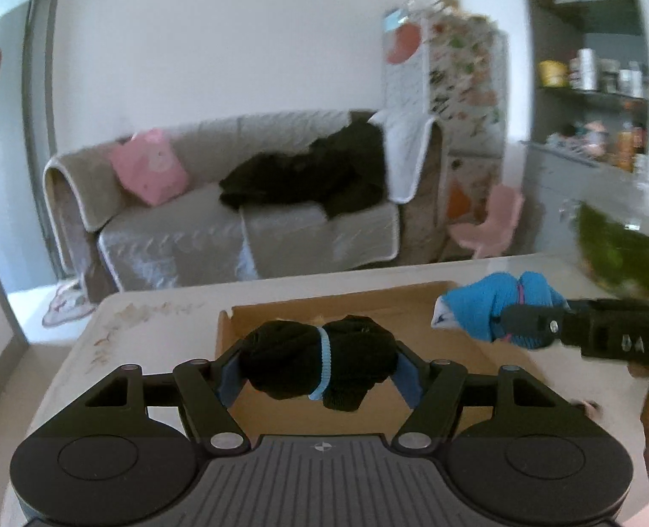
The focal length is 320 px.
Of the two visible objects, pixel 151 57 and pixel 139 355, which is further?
pixel 151 57

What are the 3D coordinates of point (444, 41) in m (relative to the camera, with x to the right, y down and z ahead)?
(0.535, -0.997, 1.094)

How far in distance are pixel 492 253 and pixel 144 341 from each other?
1319 millimetres

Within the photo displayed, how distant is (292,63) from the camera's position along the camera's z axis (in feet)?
4.790

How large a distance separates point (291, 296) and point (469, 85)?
4.403 feet

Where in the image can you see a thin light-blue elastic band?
(324, 368)

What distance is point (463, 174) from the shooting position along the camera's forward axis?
4.579 feet

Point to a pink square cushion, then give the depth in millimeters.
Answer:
(149, 166), 1240 millimeters

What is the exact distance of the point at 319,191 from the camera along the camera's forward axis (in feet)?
3.852

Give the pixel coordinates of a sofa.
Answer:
(222, 206)

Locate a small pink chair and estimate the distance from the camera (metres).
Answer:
[494,223], 1.363 metres

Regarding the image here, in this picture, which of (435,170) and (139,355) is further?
(435,170)

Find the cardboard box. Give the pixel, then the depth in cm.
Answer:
(409, 313), 43.7 cm

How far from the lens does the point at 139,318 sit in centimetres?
44.0

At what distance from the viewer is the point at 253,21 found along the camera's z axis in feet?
4.277

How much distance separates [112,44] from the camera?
1.125 meters

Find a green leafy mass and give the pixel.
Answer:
[617, 249]

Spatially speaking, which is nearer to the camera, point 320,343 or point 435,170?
point 320,343

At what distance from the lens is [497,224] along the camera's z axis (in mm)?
1330

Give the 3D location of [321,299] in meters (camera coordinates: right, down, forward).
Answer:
(-0.003, 0.047, 0.408)

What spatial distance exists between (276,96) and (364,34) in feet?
2.081

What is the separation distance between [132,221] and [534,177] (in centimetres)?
175.9

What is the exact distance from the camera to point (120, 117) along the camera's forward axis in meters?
1.342
